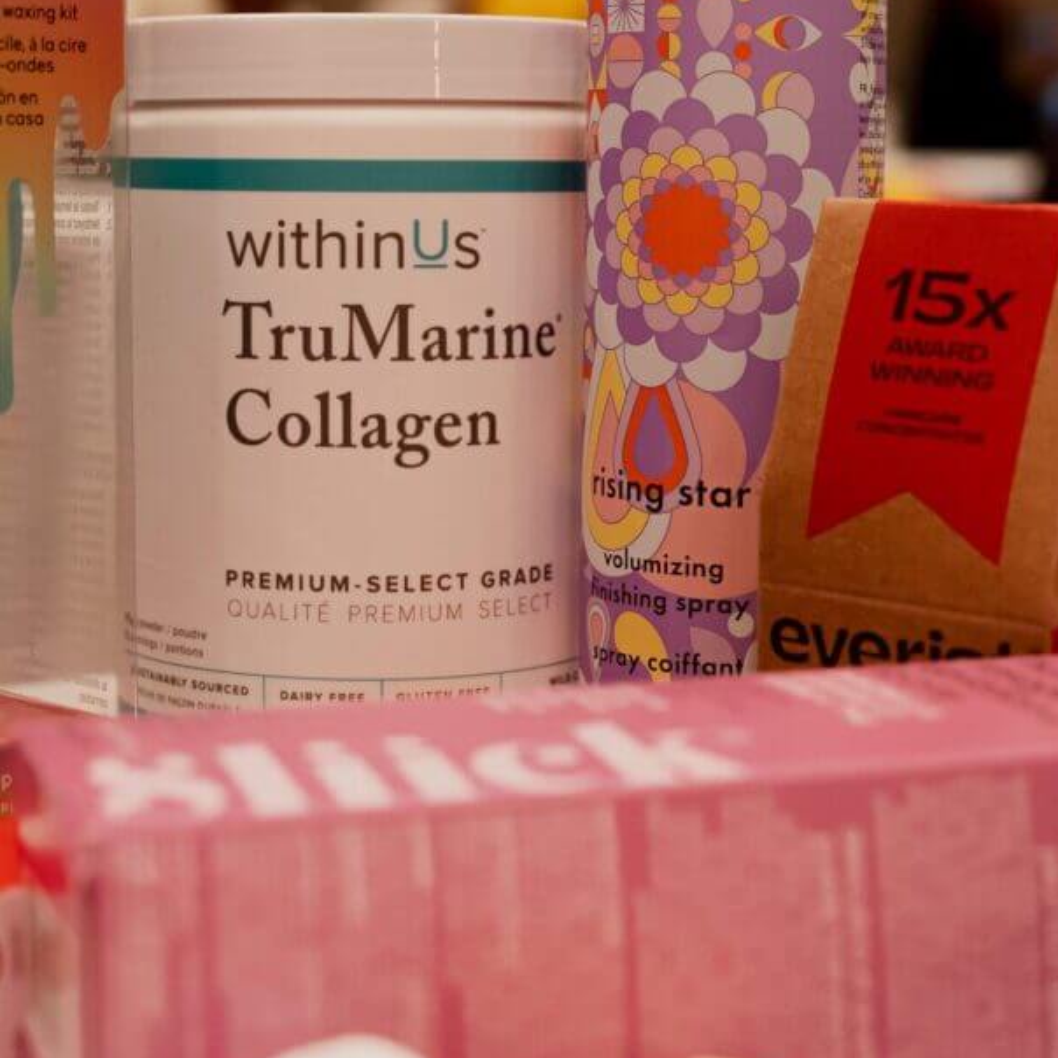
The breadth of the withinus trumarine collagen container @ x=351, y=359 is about 8.1 centimetres.
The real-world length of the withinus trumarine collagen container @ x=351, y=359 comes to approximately 12.3 centimetres.
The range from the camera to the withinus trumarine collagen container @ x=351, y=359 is 58.6 centimetres.
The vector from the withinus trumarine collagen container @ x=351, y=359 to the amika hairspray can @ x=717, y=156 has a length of 7.6 centimetres.
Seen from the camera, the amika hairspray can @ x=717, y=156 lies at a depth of 59.3 centimetres.
